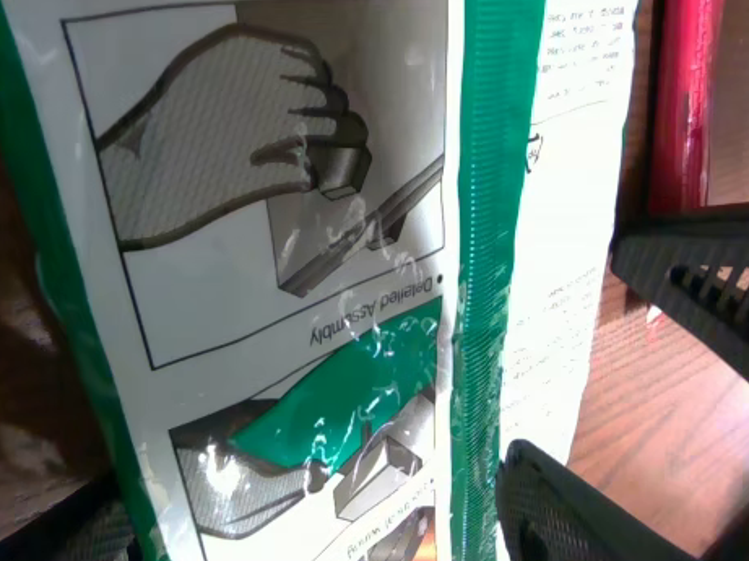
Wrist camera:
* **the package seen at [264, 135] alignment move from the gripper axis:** Left 1 centimetre, up 6 centimetres
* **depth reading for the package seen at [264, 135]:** 7 centimetres
